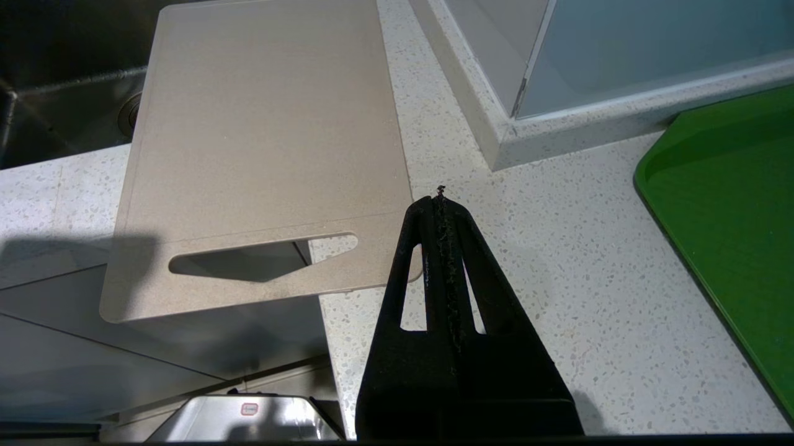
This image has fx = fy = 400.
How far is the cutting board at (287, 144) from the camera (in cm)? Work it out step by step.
Physical span ~ 25.0 cm
Edge pixels: (127, 166), (399, 129)
Span in the image = sqrt((399 - 127)**2 + (166 - 129)**2) = 275 px
Depth = focal length * physical span / span in the image = 400 * 25.0 / 275 = 36.4 cm
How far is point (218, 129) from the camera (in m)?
0.376
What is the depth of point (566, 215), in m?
0.332
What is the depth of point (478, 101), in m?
0.335
